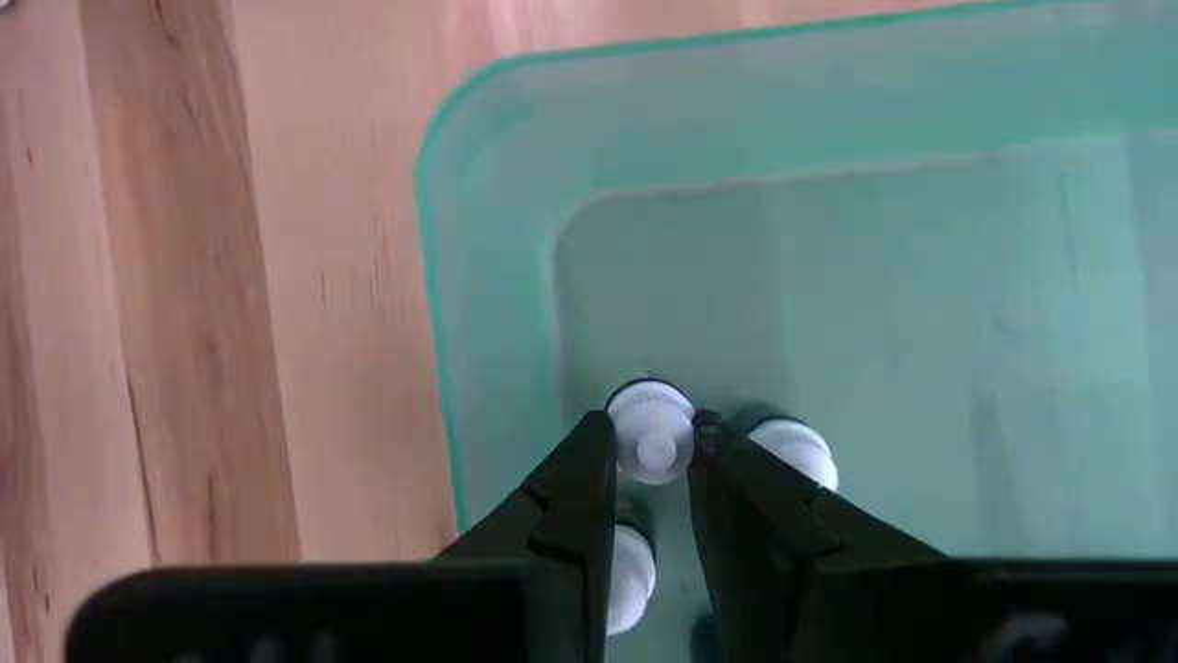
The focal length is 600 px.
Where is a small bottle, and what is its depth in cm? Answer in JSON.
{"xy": [652, 411], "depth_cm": 10.4}
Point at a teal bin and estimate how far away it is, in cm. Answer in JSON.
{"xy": [829, 220], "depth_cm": 15.0}
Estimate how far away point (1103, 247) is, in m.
0.145
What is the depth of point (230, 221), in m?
0.163
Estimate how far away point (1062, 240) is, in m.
0.146
